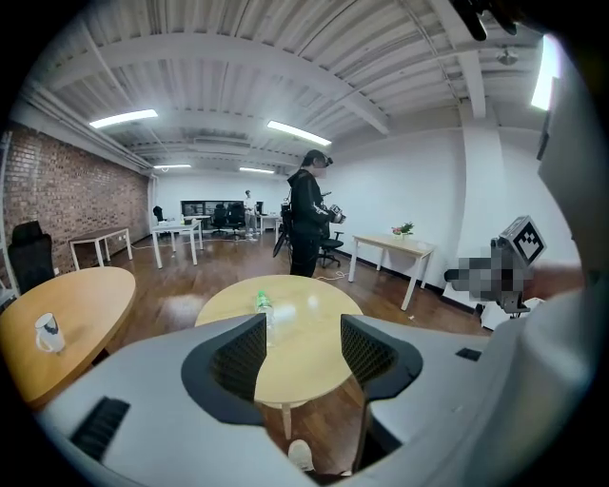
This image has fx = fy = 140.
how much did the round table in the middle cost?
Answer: i can't tell its price from a photo.
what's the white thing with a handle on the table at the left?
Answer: a mug
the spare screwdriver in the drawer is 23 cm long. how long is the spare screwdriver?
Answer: the spare screwdriver is 23 cm long.
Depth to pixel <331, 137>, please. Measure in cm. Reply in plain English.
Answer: It's roughly 302 cm from the lens.
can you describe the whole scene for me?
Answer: it's a big office-like room with a wooden floor, a brick wall on the left and white walls elsewhere. there are several tables and black chairs around, and a person in dark clothes stands near the middle holding something. a gripper's two dark jaws stick out at the bottom, in front of a round table.
